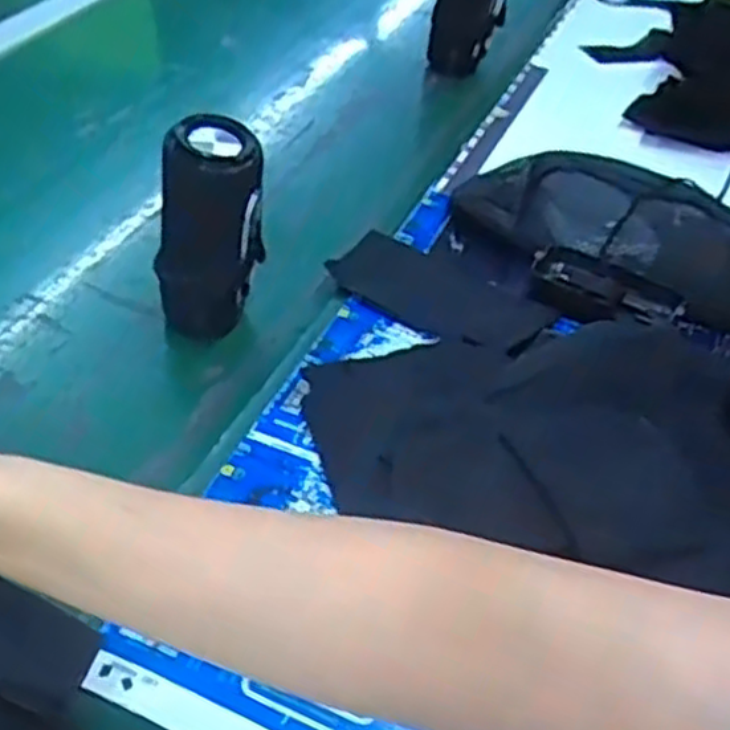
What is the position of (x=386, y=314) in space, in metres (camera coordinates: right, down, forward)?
(0.015, -0.036, 0.666)

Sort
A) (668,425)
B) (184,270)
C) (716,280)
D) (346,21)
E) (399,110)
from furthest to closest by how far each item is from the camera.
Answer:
(346,21) → (399,110) → (716,280) → (184,270) → (668,425)

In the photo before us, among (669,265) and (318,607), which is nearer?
(318,607)

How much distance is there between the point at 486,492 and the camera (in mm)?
479

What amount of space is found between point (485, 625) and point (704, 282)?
1.438 ft

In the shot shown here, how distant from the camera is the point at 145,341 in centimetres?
63.6

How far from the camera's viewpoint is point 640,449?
1.680 ft

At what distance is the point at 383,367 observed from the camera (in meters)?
0.609

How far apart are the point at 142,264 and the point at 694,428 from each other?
0.415 m

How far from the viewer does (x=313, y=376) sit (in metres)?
0.603

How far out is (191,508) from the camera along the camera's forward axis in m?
0.337

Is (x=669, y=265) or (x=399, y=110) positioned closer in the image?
(x=669, y=265)

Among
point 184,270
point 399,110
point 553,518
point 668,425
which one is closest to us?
point 553,518

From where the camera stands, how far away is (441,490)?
1.598 ft

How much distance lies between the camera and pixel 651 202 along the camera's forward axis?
70.7 centimetres

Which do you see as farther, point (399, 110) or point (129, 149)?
point (399, 110)

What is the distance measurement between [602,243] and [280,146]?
1.023 feet

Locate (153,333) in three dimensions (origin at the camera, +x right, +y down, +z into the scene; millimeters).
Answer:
(-154, -23, 645)

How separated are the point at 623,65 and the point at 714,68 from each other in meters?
0.118

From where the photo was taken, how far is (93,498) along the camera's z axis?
0.330 meters

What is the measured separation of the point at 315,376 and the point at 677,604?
337 millimetres

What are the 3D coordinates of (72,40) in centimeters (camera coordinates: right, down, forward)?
(-34.0, -37.4, 104.9)

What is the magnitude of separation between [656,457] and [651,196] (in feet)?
0.885
